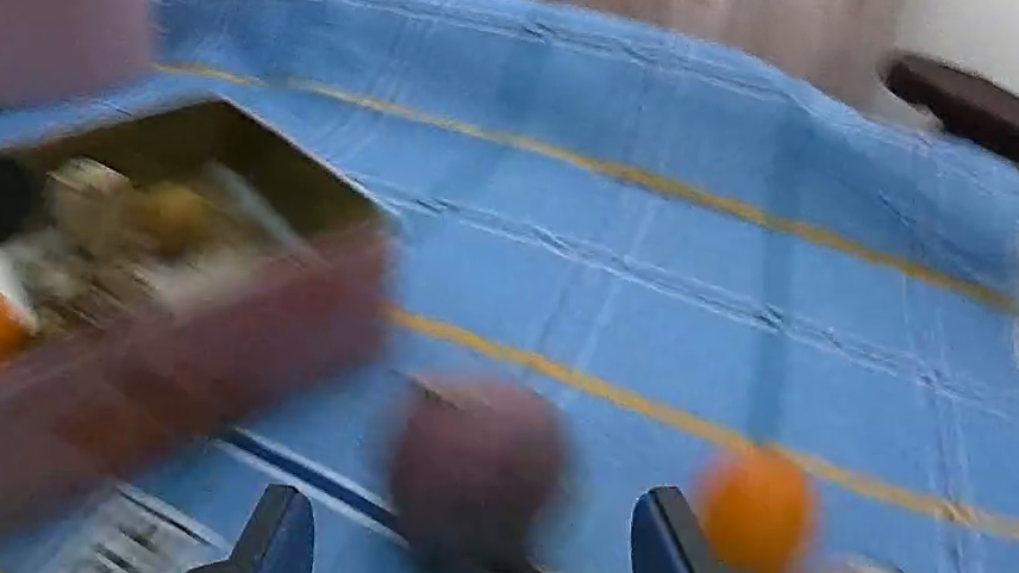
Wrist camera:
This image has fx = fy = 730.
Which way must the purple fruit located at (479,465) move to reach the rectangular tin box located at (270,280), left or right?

left

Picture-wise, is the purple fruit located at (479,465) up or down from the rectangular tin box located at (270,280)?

down

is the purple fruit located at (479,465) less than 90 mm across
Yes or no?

yes

